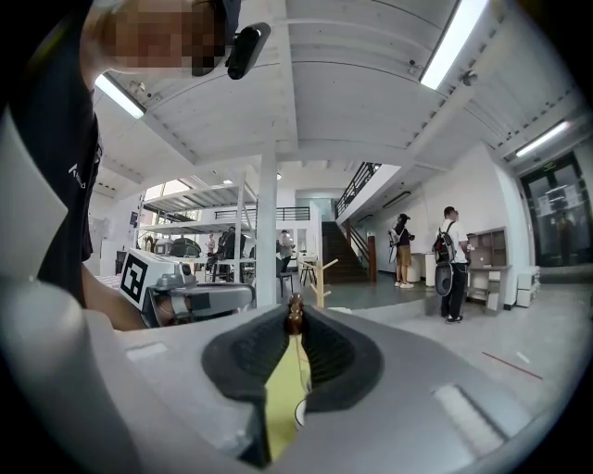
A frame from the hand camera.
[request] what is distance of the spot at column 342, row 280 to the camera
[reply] 4.01 m
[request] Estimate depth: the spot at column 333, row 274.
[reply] 4.17 m
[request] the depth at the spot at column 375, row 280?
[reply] 3.67 m
